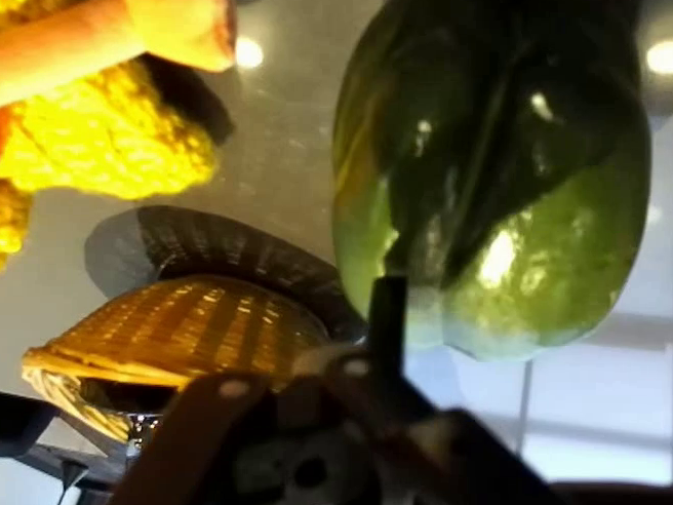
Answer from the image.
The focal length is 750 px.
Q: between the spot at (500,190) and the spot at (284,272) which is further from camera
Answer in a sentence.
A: Between the spot at (500,190) and the spot at (284,272), the greater distance from the camera belongs to the spot at (284,272).
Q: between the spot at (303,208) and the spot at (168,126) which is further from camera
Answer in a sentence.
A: Between the spot at (303,208) and the spot at (168,126), the greater distance from the camera belongs to the spot at (303,208).
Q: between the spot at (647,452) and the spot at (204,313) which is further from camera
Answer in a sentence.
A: Between the spot at (647,452) and the spot at (204,313), the greater distance from the camera belongs to the spot at (647,452).
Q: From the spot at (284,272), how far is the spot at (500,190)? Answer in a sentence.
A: The distance separating the spot at (284,272) and the spot at (500,190) is roughly 0.221 metres.
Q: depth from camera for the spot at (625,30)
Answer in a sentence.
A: Looking through the camera, the spot at (625,30) is about 0.165 metres away.
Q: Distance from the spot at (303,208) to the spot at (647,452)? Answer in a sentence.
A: Between the spot at (647,452) and the spot at (303,208), the distance is 0.309 metres.
